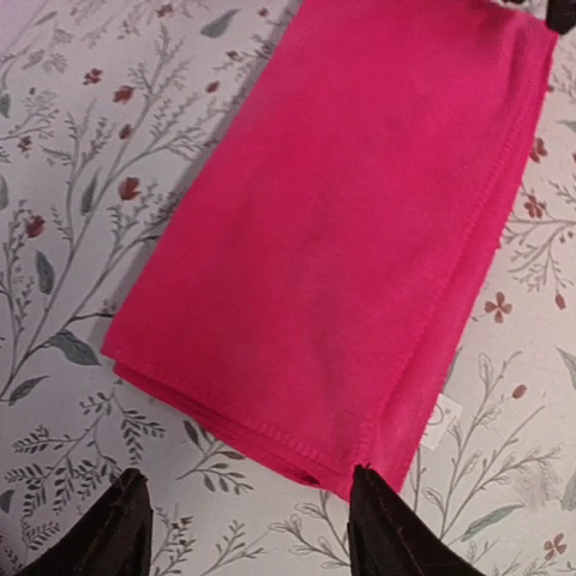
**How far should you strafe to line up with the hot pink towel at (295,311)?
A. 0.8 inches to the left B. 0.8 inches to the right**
B

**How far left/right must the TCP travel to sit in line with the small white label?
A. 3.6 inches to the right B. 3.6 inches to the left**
A

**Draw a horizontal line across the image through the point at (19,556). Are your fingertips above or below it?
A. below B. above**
B

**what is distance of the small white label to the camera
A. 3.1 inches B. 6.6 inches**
B

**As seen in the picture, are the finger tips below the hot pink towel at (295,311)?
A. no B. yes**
B

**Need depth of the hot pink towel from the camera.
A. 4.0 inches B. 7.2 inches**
B

